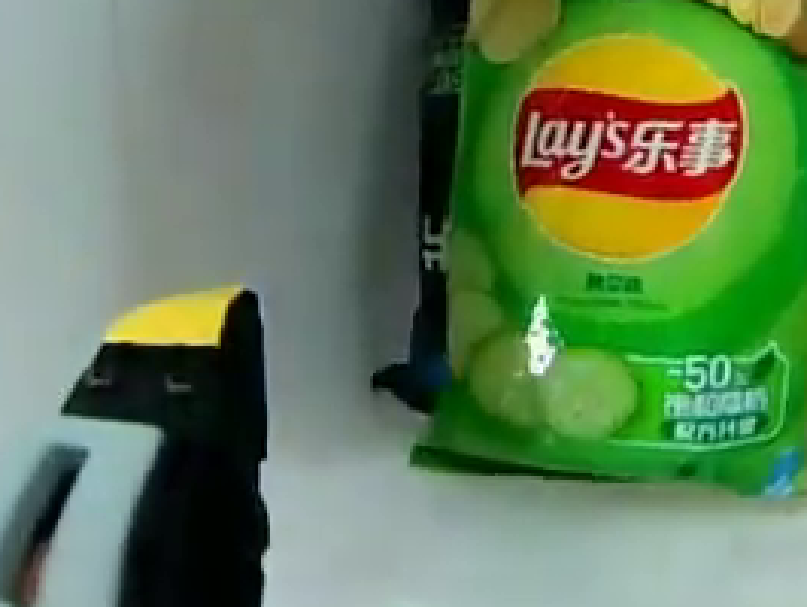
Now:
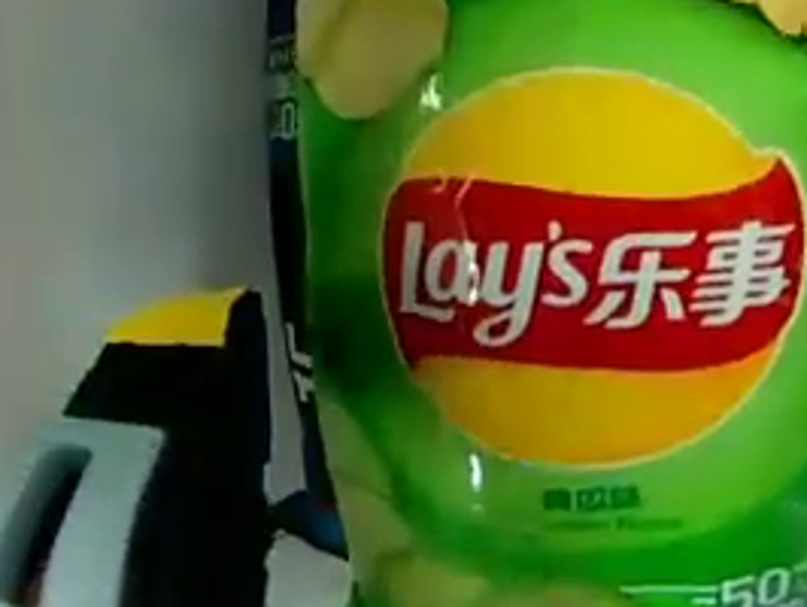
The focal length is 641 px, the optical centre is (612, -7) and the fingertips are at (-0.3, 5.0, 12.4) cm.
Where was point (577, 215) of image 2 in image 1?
[622, 108]
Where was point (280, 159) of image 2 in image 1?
[430, 107]
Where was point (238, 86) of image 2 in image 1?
[401, 61]
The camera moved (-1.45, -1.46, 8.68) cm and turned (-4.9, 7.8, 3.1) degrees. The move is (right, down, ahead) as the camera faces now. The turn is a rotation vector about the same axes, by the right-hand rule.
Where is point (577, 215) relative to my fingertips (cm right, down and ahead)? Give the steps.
Match in image 1: (622, 108)
Lens distortion: small
Without the rotation = (622, 108) rotated by (4.9, -7.8, -3.1) degrees = (539, 54)
Parallax in y = 54 − 215 = -161 px
Pixels from centre = 54 − (-7) = 61 px
Depth = (focal length × move down − pixels from centre × move ahead) / parallax = (641 × (-1.46) − 61 × 8.68) / (-161) = (-935.86 − 529.48) / (-161) = -1465.34 / (-161) = 9.1 cm
Right of the camera ≈ -0.5 cm
Down from the camera ≈ 3.3 cm
From the fingertips = (right, down, depth) − fingertips = (-0.5, 3.3, 9.1) − (-0.3, 5.0, 12.4) = (-0.2, -1.7, -3.3) cm
If I closed now, would that point be between the fingertips? maybe
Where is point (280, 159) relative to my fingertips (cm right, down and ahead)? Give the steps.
Match in image 1: (430, 107)
Lens distortion: too large to triangulate
Depth ≈ 14.5 cm
Right of the camera ≈ -8.5 cm
Down from the camera ≈ 4.3 cm
From the fingertips = (right, down, depth) − fingertips = (-8.5, 4.3, 14.5) − (-0.3, 5.0, 12.4) = (-8.2, -0.7, 2.1) cm
If I closed now, would that point be between the fingertips? no
